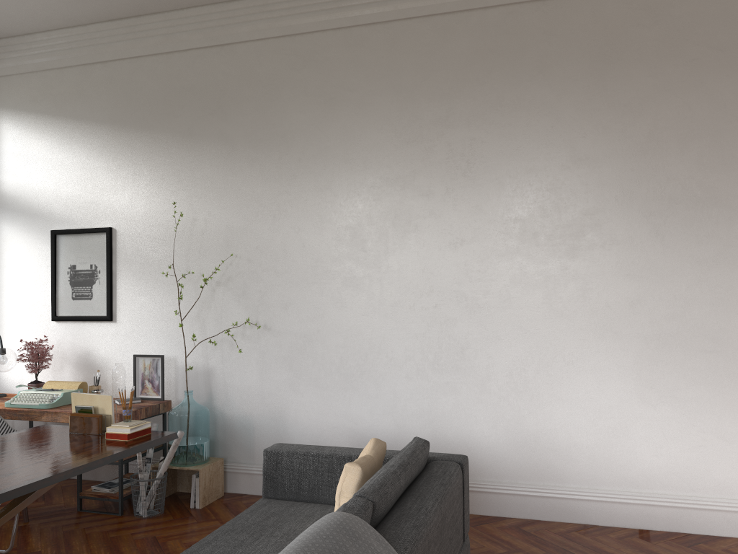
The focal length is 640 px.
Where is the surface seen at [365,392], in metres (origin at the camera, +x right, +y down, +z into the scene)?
(-0.02, 0.77, 4.87)

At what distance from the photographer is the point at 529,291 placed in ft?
14.8

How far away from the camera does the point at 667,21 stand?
4.27 meters

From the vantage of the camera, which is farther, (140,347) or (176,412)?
(140,347)

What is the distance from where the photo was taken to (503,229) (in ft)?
15.0

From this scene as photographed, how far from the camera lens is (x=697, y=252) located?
13.8ft

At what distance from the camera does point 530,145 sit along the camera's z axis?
14.9 ft

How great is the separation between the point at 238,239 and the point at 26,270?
218 centimetres

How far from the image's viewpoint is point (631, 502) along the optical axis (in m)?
4.30

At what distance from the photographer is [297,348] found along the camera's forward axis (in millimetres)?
5042

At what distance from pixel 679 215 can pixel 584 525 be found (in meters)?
2.18

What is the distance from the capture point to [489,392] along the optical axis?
15.1ft

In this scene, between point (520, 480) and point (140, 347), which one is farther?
point (140, 347)

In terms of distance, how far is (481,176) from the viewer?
4.63 m

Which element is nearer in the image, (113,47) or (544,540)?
(544,540)

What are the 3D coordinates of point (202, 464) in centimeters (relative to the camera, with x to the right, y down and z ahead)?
(-128, 133, 491)

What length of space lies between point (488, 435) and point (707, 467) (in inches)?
56.1

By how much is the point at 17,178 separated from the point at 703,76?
5692 millimetres

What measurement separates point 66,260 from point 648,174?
189 inches

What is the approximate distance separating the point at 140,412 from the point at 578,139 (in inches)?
148

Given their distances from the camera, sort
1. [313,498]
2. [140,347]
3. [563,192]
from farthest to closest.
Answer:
[140,347] → [563,192] → [313,498]

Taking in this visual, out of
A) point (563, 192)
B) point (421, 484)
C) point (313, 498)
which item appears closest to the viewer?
point (421, 484)

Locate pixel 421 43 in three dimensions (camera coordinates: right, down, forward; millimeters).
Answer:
(395, -1843, 4766)
